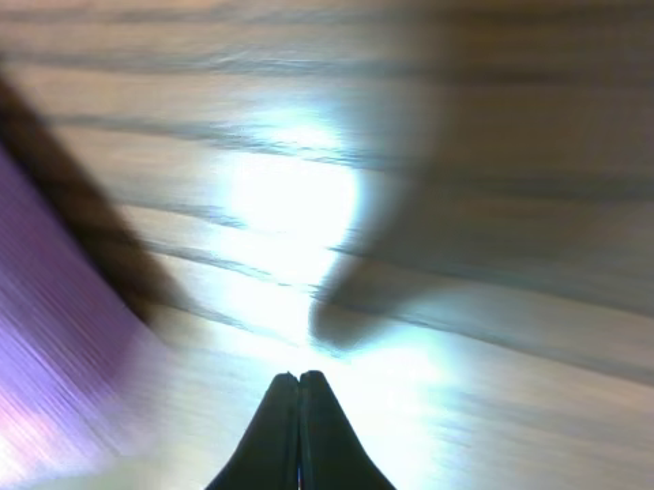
(1) What is the true 3D distance from the spot at pixel (226, 89) to the spot at pixel (47, 404)?
Solution: approximately 85 millimeters
(2) Can you tell how far the spot at pixel (194, 119) is from the camera?
Solution: approximately 79 millimeters
(3) Verify: the spot at pixel (447, 447) has smaller depth from the camera than the spot at pixel (226, 89). True or false?
Solution: false
(4) For the log: distance between the spot at pixel (7, 95) and the spot at pixel (447, 447)?
Solution: approximately 128 millimeters
(5) Depth reading at the spot at pixel (47, 404)?
Solution: approximately 99 millimeters
(6) At what distance from the camera does the spot at pixel (7, 95) appear?
Solution: approximately 87 millimeters
(7) Give an estimate of the distance between the spot at pixel (423, 327) and the spot at pixel (380, 253).
Solution: approximately 19 millimeters
